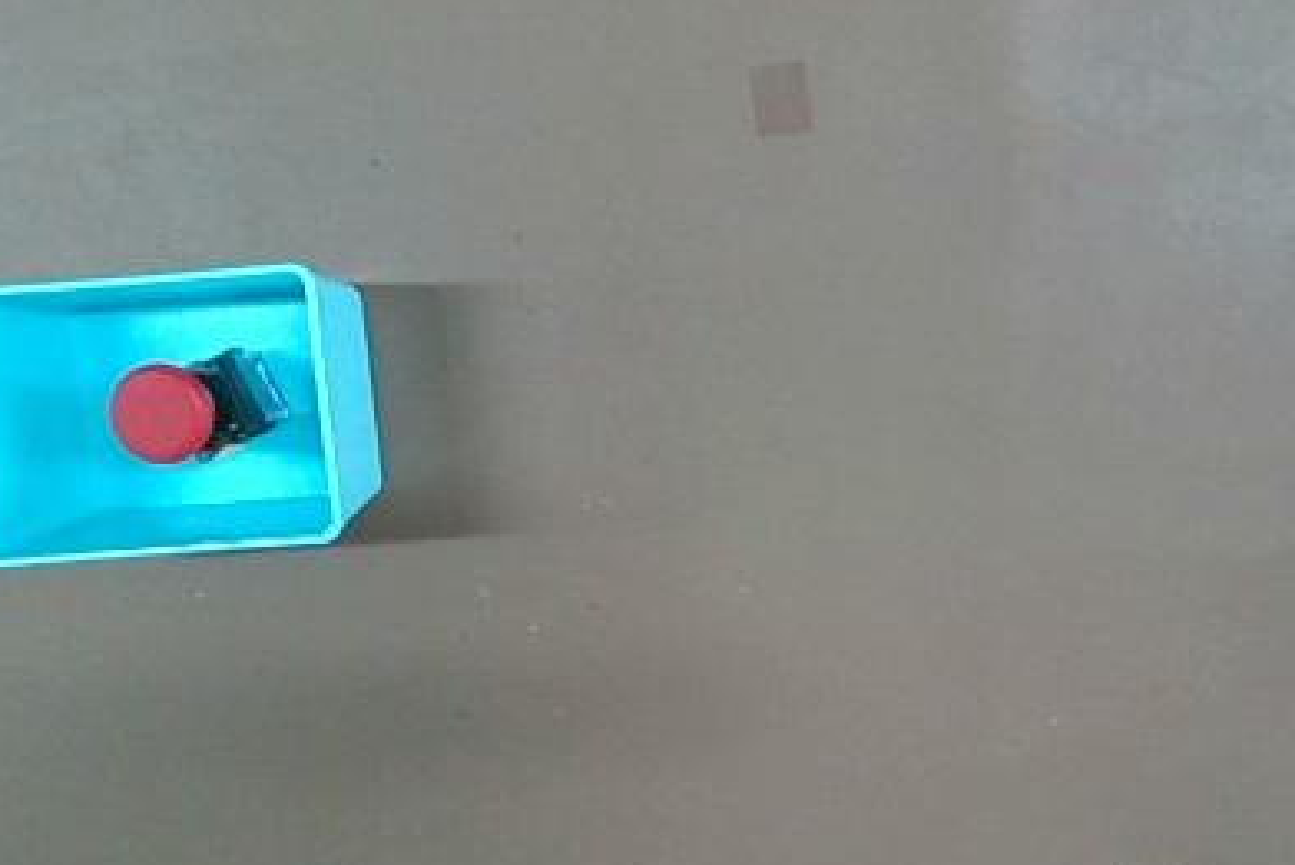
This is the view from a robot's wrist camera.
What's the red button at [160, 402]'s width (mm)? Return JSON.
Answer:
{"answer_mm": 39}
